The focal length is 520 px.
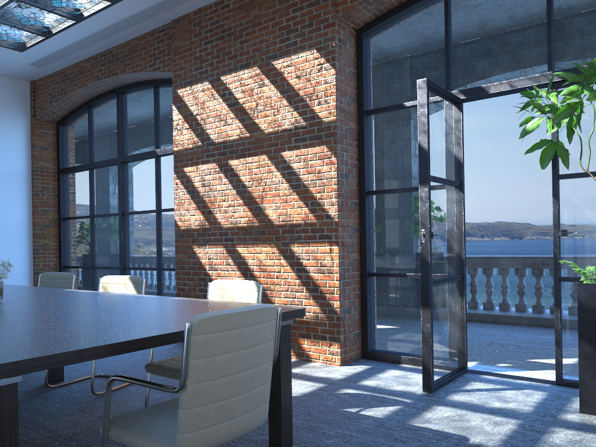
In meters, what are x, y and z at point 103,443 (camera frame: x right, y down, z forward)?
(-0.85, 0.87, 2.25)

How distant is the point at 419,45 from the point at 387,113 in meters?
0.68

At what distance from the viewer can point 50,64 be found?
7917 mm

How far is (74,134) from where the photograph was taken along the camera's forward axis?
8746 millimetres

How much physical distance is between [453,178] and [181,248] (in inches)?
134

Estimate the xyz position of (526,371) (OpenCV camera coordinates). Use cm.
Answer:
(206, 115, 466)

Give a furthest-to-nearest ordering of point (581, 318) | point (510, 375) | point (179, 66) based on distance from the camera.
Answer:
point (179, 66)
point (510, 375)
point (581, 318)

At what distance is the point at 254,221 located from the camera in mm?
5612

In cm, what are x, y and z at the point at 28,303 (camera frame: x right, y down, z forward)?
(-184, 41, 352)

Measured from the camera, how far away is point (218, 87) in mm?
5930

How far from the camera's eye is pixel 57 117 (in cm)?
877

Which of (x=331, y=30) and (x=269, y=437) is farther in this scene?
(x=331, y=30)

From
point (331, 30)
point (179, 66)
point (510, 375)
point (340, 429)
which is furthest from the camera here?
point (179, 66)

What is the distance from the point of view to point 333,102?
16.3 ft

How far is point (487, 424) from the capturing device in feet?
10.9

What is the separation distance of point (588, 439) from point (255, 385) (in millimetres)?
2124

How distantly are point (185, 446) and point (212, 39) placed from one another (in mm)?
5127

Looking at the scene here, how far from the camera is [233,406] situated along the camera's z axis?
2131 millimetres

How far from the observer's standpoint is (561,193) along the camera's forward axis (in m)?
4.20

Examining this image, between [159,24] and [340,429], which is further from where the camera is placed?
[159,24]

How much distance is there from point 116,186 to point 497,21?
5859 millimetres

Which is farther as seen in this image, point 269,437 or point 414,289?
point 414,289

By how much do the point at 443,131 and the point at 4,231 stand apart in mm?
7210
